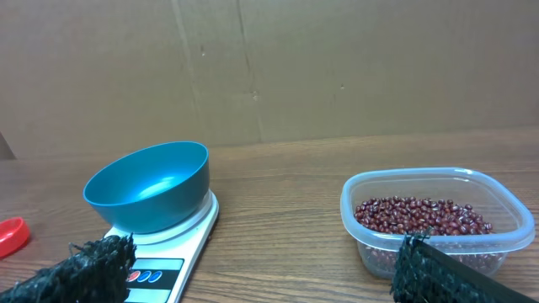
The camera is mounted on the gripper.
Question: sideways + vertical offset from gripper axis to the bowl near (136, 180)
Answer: 21.2 cm to the left / 15.4 cm down

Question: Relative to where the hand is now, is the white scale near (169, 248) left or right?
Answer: left

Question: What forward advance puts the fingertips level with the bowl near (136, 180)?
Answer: 30.3 cm

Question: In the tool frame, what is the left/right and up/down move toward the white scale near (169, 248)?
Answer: 12.3 cm to the left / 18.2 cm down

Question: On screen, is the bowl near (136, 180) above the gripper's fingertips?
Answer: yes

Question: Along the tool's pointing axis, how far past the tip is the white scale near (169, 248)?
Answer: 18.6 cm

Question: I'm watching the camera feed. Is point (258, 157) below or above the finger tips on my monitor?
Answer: above

